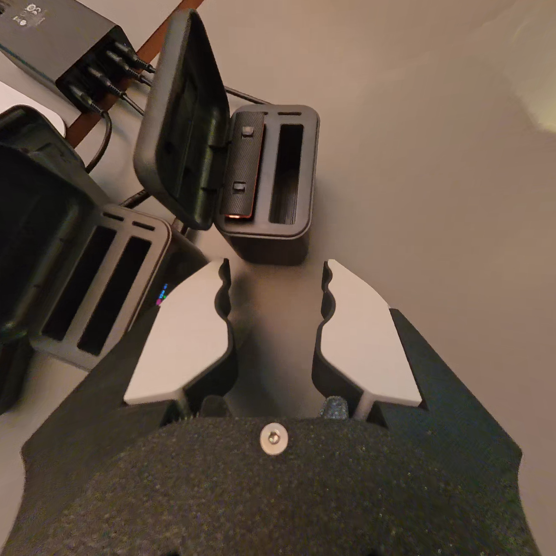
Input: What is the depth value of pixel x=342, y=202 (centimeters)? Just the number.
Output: 16.2
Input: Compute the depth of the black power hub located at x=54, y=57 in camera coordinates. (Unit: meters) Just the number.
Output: 0.178
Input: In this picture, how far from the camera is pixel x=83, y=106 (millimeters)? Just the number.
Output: 193
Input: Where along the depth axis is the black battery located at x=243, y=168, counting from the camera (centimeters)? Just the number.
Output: 11.1
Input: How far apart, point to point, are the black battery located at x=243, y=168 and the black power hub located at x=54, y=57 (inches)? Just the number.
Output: 8.0
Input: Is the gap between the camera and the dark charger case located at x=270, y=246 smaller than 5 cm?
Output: nope
